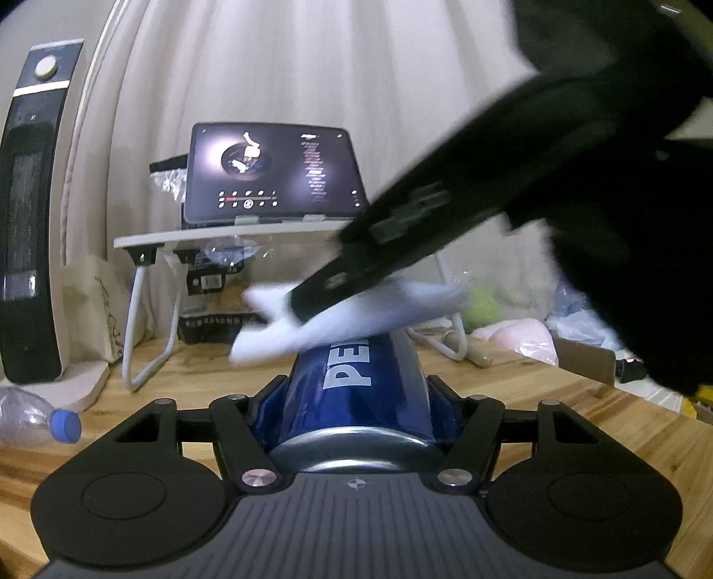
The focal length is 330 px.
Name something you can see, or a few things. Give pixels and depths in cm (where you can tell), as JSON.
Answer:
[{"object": "blue can", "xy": [356, 379]}, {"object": "towel", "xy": [356, 321], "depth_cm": 13.4}, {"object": "small white folding table", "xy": [187, 235], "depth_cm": 34.2}]

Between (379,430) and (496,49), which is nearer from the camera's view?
(379,430)

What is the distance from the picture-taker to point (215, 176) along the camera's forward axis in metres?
0.38

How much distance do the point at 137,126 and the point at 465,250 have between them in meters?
0.89

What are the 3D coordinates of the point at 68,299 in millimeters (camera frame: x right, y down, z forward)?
(-489, -2, 411)

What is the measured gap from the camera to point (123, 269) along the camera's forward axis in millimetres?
648

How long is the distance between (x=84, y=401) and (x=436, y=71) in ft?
3.44

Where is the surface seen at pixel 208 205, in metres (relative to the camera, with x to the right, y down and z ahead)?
(-0.178, -0.117, 0.365)

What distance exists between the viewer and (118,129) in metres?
0.56

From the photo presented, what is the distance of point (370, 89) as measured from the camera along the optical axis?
70.9cm

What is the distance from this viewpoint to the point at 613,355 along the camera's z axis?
0.52 m

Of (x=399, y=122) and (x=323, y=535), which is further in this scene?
(x=399, y=122)

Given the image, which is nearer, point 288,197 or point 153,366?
point 288,197

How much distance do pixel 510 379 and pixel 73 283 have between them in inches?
27.62

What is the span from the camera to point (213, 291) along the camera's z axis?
25.90 inches

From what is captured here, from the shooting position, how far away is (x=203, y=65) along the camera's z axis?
608mm

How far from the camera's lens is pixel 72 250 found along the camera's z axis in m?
0.57
